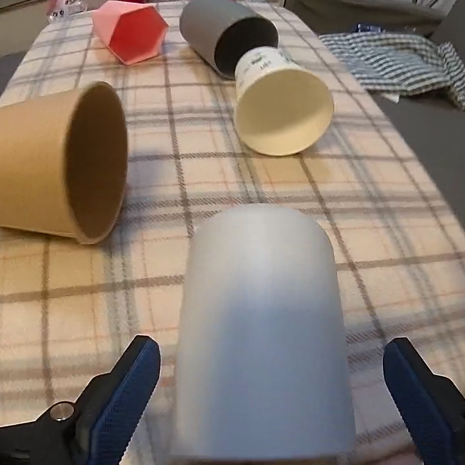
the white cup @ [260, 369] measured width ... 6.3 cm
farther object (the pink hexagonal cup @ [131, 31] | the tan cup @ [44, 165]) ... The pink hexagonal cup
